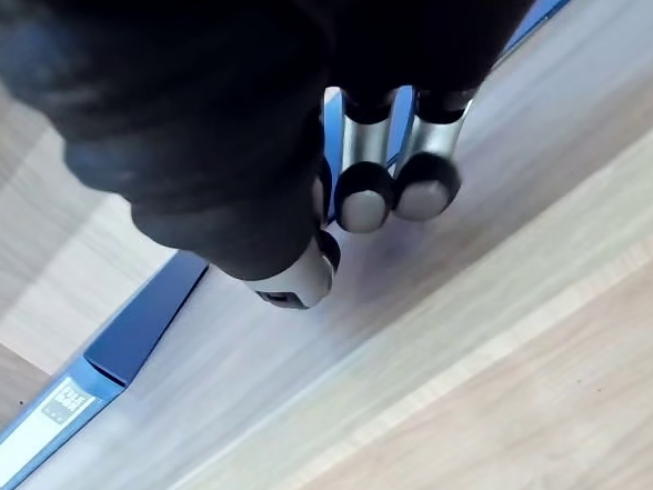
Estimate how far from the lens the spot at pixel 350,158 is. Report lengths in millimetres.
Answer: 134 mm from the camera.
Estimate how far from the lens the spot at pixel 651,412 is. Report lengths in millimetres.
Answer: 90 mm from the camera.
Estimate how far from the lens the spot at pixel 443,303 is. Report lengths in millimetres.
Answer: 92 mm from the camera.
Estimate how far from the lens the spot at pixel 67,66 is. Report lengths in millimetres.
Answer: 41 mm from the camera.
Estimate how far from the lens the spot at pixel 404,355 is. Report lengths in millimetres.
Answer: 95 mm from the camera.
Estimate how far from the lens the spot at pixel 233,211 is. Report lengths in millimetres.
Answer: 64 mm from the camera.
